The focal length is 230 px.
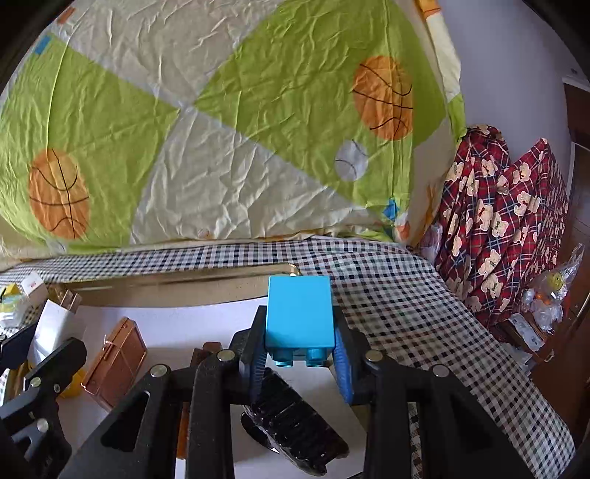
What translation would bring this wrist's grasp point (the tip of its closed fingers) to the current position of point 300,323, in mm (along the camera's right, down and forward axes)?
(0, -5, -29)

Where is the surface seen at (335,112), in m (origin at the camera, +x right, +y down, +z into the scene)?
(0.057, -0.211, 0.289)

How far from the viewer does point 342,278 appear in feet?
0.950

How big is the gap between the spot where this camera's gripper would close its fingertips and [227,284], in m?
0.116

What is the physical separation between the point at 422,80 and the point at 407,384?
504 mm

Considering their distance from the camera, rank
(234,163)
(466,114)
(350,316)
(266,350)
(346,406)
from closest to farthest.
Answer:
1. (266,350)
2. (346,406)
3. (350,316)
4. (234,163)
5. (466,114)

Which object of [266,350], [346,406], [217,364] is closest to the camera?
[217,364]

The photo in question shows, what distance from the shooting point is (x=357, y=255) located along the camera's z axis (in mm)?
323

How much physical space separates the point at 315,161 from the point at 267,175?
74mm

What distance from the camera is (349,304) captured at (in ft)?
0.842

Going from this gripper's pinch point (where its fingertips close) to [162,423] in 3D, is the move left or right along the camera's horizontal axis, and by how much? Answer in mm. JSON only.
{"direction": "left", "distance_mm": 42}

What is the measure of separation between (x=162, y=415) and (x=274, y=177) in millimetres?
308

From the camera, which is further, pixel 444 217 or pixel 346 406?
pixel 444 217

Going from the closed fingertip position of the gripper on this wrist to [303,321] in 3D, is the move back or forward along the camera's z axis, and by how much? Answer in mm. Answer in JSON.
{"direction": "back", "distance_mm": 29}

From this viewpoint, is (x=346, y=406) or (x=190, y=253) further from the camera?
(x=190, y=253)

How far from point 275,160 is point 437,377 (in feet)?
1.008

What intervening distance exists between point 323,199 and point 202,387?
0.326 meters

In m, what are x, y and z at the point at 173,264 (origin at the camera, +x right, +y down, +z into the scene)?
(-0.179, 0.016, 0.292)

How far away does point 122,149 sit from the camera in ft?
0.700

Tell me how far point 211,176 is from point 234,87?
12.9 centimetres

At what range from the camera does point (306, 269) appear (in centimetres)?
30.3

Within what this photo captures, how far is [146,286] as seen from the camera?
193mm

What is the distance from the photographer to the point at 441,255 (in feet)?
1.515

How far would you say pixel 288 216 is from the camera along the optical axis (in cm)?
34.6

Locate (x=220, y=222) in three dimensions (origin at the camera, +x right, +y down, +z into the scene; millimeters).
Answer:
(-113, -46, 318)

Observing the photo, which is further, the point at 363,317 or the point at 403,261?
the point at 403,261

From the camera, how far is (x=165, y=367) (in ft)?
0.221
